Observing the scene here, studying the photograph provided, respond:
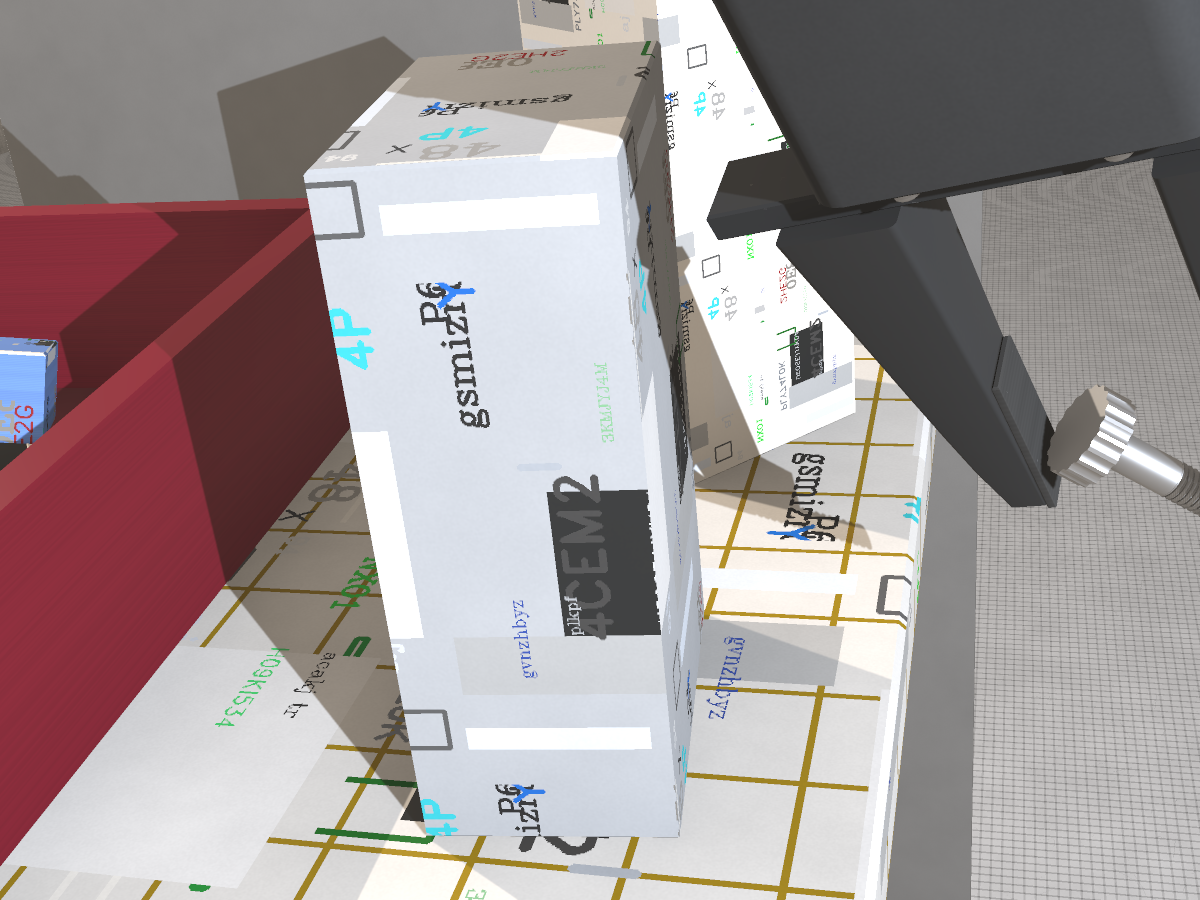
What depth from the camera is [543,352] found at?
0.294 metres

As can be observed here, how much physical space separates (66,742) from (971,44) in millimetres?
282

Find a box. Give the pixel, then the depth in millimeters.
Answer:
[523, 431], 302 millimeters

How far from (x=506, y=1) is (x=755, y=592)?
0.567 m

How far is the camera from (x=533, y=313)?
0.952 ft

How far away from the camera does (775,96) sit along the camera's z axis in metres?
0.239

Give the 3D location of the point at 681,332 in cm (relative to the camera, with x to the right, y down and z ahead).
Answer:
(2.1, -3.0, 38.5)

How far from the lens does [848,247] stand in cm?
26.0

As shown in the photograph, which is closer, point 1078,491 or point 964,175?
point 964,175

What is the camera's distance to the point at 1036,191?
123.75 inches

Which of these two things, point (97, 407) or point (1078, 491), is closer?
point (97, 407)

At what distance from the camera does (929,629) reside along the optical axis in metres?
1.030

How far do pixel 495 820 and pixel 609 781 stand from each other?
30 millimetres

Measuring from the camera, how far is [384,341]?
297mm

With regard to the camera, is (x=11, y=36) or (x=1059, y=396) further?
(x=1059, y=396)

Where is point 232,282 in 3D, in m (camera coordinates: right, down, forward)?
(-0.117, -0.053, 0.488)

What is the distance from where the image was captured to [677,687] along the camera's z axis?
349mm

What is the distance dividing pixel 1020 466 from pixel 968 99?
9.4 centimetres
